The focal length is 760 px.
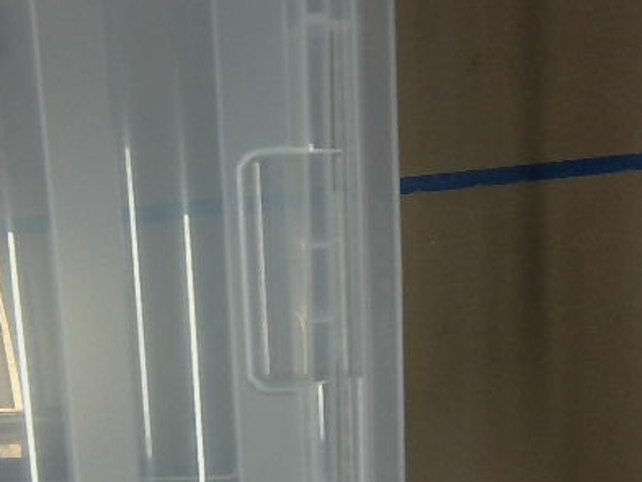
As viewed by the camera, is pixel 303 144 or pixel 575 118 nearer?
pixel 303 144

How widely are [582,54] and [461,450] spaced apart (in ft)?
0.799

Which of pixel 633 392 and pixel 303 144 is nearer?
pixel 303 144

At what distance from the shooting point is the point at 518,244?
455 mm

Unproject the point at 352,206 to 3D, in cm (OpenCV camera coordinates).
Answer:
(1.1, -1.2, 26.3)

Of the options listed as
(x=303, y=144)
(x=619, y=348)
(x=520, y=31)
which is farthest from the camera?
(x=619, y=348)

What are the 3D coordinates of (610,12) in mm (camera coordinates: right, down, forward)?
(162, -128, 440)

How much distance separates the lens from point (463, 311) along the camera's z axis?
1.503 feet

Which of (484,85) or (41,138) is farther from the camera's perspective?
(484,85)

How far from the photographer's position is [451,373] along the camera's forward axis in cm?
46.3

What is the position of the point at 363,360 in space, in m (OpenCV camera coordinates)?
(0.015, 0.042, 0.270)

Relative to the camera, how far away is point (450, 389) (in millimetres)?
465

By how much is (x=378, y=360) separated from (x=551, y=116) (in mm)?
237

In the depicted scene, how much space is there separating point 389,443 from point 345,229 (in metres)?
0.079

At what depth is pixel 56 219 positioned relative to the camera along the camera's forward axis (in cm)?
26.7

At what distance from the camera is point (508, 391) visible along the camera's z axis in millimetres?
467

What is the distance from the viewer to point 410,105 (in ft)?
1.441

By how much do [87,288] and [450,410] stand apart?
269 millimetres

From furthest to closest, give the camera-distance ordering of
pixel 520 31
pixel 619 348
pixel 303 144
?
pixel 619 348
pixel 520 31
pixel 303 144

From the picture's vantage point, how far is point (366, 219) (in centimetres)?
26.3

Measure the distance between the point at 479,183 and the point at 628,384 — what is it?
15.5 cm

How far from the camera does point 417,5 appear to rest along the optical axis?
432 millimetres

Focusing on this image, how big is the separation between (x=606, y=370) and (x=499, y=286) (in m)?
0.085
